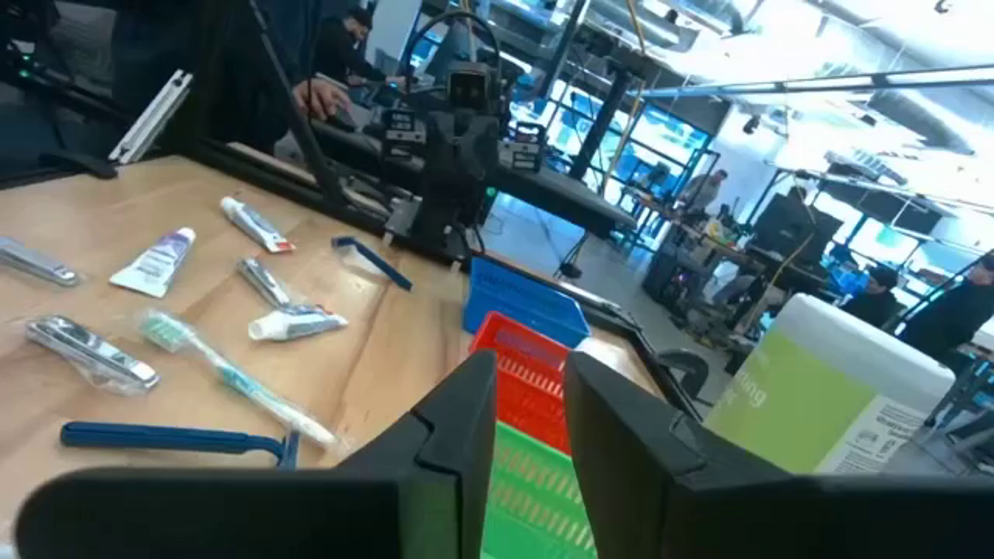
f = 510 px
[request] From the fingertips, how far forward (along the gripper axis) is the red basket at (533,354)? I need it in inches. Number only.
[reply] 14.1
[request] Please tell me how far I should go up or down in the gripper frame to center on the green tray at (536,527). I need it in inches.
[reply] down by 8.4
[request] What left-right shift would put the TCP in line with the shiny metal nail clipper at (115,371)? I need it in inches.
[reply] left by 9.3
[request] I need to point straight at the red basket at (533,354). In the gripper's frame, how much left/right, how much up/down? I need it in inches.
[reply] right by 1.2 / down by 7.6
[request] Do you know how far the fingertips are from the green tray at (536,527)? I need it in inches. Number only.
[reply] 10.5
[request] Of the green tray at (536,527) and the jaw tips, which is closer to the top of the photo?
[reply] the jaw tips
